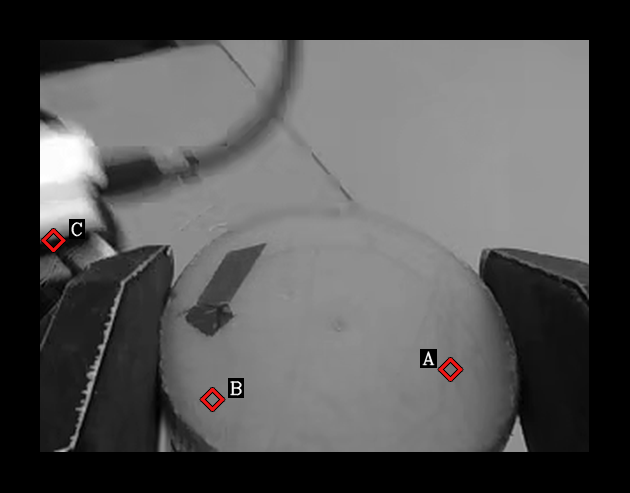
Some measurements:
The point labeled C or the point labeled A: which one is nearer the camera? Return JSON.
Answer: {"estimate": "point labeled A"}
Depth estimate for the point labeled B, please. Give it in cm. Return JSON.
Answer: {"estimate_cm": 8.2}
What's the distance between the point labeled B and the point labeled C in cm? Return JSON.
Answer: {"estimate_cm": 14.4}
